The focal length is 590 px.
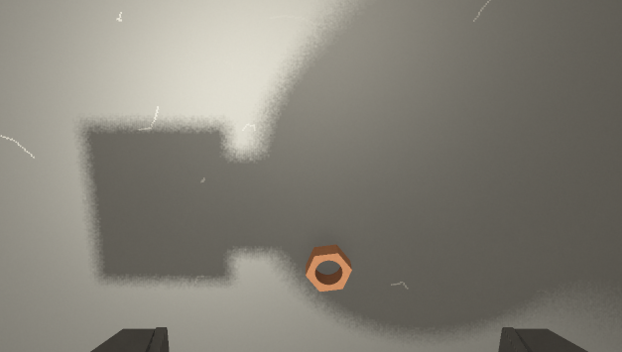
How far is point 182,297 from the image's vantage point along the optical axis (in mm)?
147

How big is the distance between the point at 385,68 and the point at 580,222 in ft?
0.197

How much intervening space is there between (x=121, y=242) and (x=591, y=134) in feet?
0.369

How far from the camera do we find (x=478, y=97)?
13.2 cm

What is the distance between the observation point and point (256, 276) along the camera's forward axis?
0.477ft

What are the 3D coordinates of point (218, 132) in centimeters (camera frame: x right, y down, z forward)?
(-2.1, -1.0, 13.3)

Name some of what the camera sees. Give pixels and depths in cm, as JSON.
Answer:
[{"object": "nut", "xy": [331, 279], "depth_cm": 14.3}]

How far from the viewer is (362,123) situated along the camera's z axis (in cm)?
13.3

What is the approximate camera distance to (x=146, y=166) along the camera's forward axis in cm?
13.5

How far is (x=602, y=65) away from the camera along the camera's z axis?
13.1cm

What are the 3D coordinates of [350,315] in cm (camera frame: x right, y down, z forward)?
(1.0, 3.6, 15.0)

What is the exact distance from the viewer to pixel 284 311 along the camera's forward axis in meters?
0.149

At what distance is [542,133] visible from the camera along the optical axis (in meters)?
0.135
